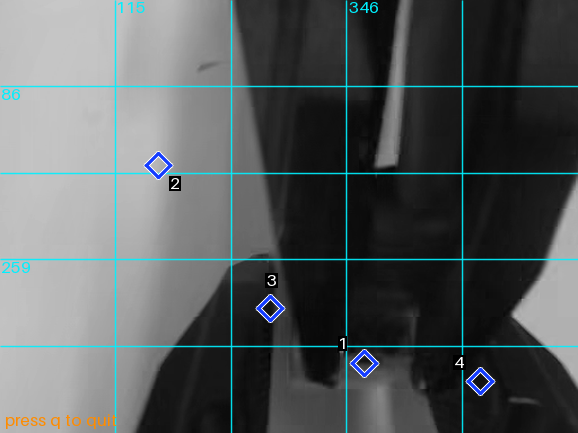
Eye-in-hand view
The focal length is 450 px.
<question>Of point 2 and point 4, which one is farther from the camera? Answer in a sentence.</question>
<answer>Point 2 is more distant.</answer>
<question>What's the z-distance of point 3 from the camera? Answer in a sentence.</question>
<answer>Point 3 sits about 7.8 cm away.</answer>
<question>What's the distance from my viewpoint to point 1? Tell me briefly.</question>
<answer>7.2 cm from the camera.</answer>
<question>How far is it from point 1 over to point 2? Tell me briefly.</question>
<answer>Roughly 7.9 cm in a straight line.</answer>
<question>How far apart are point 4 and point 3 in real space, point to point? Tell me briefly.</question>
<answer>About 3.6 cm, straight-line.</answer>
